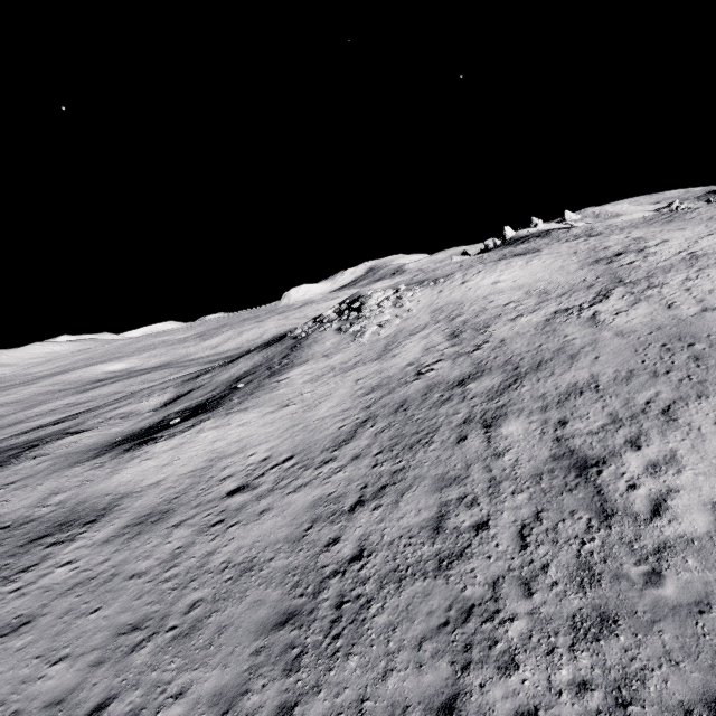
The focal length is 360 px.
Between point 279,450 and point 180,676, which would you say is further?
point 279,450

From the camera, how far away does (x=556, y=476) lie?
10.3 meters

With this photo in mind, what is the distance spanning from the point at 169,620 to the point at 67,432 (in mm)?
32029

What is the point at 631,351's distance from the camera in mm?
15164

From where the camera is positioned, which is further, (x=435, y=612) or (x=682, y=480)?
(x=682, y=480)

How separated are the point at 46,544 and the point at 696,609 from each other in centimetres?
1977

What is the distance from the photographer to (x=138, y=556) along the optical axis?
39.0ft

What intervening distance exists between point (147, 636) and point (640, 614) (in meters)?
10.8

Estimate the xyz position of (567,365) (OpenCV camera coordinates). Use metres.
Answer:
(9.26, 0.32, 15.80)

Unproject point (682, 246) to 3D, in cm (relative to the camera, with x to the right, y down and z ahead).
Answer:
(2360, -808, 2600)

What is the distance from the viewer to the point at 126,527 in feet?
45.1

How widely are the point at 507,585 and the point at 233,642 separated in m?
6.20

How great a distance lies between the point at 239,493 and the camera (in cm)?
1414

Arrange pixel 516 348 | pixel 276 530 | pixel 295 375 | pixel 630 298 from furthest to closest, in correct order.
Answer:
pixel 295 375, pixel 630 298, pixel 516 348, pixel 276 530

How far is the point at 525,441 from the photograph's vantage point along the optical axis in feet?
39.7

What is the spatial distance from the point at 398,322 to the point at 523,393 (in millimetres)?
15259

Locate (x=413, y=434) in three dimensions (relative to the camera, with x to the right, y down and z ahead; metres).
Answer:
(2.23, 3.09, 14.45)

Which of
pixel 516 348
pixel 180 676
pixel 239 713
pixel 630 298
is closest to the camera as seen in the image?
pixel 239 713

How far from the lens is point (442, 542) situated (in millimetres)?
9266

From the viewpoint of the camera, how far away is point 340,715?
618cm

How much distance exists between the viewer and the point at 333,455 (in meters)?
14.8

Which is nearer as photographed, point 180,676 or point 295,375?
point 180,676

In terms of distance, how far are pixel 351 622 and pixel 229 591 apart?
3736mm
